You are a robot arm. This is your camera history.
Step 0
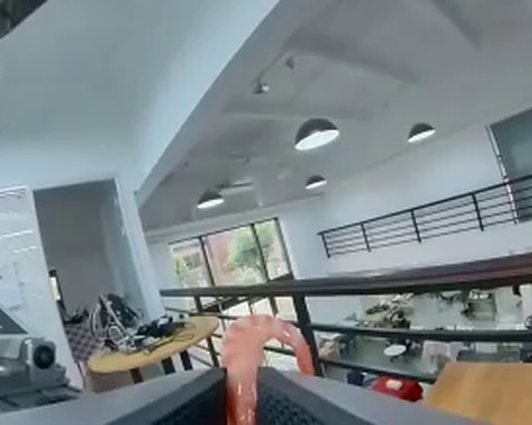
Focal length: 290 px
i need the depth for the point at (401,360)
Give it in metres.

From where the picture was taken, the point at (401,360) is about 5.88 meters away.

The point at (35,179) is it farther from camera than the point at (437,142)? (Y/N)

N

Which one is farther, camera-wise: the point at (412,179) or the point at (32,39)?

Looking at the point at (412,179) and the point at (32,39), the one further back is the point at (412,179).

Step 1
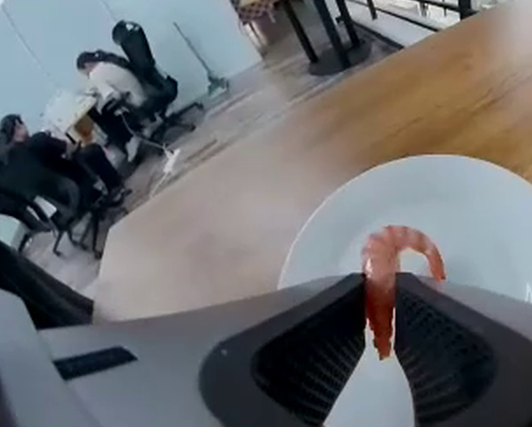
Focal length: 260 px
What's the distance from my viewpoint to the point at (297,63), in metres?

The camera sees the point at (297,63) at a depth of 2.24 meters.

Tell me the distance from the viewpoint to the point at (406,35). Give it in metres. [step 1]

The image puts the point at (406,35) at a depth of 1.45 meters.

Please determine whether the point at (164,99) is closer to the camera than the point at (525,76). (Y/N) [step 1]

N

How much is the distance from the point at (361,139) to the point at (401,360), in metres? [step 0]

The point at (361,139) and the point at (401,360) are 5.13 meters apart.

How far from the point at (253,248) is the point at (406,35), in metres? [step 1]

The real-world distance between the point at (406,35) and the point at (253,248) is approximately 2.03 meters.

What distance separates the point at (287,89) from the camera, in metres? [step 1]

In camera coordinates, the point at (287,89) has a depth of 2.02 meters.

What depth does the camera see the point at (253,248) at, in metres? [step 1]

The depth of the point at (253,248) is 0.23 meters.

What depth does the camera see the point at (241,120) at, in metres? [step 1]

The point at (241,120) has a depth from the camera of 2.06 meters.

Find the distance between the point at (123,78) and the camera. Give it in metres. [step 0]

The point at (123,78) is at a depth of 2.85 meters.

